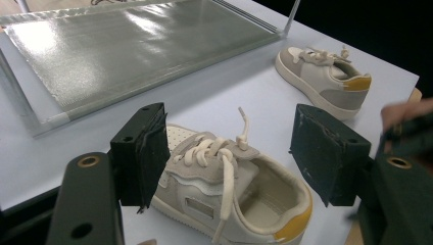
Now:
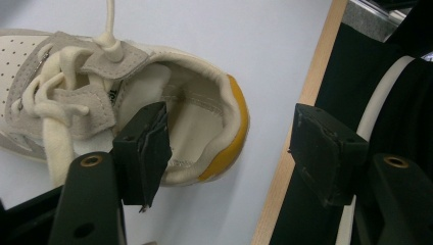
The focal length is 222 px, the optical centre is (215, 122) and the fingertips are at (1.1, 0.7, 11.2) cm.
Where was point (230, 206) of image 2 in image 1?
out of view
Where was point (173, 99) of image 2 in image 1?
[249, 194]
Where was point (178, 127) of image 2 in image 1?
[249, 212]
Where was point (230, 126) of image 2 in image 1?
[302, 202]
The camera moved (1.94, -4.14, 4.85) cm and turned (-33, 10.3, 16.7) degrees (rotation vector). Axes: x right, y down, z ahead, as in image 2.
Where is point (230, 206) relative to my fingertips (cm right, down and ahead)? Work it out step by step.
Match in image 1: out of view, so can't triangulate
Depth ≈ 14.9 cm
Right of the camera = (x - centre x) × depth / focal length = (230 - 215) × 14.9 / 222 = 1.0 cm
Down from the camera = (y - centre y) × depth / focal length = (206 - 122) × 14.9 / 222 = 5.6 cm
Offset = (right, down, depth) - fingertips = (1.0, 5.6, 14.9) - (1.1, 0.7, 11.2) = (-0.1, 4.9, 3.7) cm
Would closing now pinch that exact spot? no
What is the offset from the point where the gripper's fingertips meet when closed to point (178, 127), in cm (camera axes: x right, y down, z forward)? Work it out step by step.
Match in image 1: (249, 212)
Lens distortion: small
Corrected for the turn = (249, 212) rotated by (33, -10.3, -16.7) degrees = (212, 73)
Shift in y = 73 - 127 = -54 px
Pixels from centre = 73 - 122 = -49 px
Depth = (focal length × move down - pixels from centre × move ahead) / shift = (222 × (-4.14) - (-49) × 4.85) / (-54) = (-919.08 - (-237.65)) / (-54) = -681.43 / (-54) = 12.6 cm
Right of the camera = (x - centre x) × depth / focal length = (178 - 215) × 12.6 / 222 = -2.1 cm
Down from the camera = (y - centre y) × depth / focal length = (127 - 122) × 12.6 / 222 = 0.3 cm
Offset = (right, down, depth) - fingertips = (-2.1, 0.3, 12.6) - (1.1, 0.7, 11.2) = (-3.2, -0.4, 1.4) cm
Would closing now pinch that exact spot? maybe
